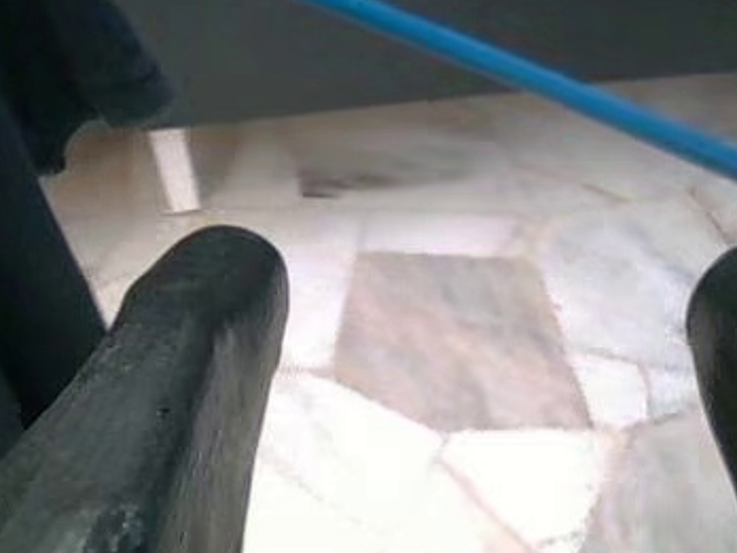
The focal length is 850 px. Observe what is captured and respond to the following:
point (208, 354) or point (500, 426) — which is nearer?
point (208, 354)

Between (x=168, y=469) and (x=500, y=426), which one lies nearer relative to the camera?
(x=168, y=469)

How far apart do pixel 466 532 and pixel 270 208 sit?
509mm

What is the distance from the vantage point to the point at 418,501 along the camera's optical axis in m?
0.845

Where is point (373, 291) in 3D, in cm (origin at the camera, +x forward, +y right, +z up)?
(102.7, 0.7, -1.7)

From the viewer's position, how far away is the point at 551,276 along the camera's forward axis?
103.3 centimetres

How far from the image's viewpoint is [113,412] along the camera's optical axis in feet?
0.213

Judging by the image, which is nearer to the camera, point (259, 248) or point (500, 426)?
point (259, 248)

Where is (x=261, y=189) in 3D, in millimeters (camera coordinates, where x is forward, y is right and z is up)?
(1152, -143, 118)

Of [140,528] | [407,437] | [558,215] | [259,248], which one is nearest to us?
[140,528]

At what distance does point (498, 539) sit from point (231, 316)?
789 mm

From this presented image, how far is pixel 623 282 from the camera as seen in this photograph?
1.021m

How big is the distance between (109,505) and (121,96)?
0.363m

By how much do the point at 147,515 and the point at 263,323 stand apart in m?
0.036

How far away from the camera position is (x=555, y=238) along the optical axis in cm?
107.4

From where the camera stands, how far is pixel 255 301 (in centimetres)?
8.7

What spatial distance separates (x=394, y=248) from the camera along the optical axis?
3.517 feet

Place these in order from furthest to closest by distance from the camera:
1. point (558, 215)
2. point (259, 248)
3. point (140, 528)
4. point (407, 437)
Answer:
point (558, 215), point (407, 437), point (259, 248), point (140, 528)

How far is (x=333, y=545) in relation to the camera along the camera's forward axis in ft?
2.683

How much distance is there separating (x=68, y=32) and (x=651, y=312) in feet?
2.591

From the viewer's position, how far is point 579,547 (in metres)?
0.807

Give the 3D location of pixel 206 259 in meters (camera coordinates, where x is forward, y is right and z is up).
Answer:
(0.091, -0.017, 0.002)
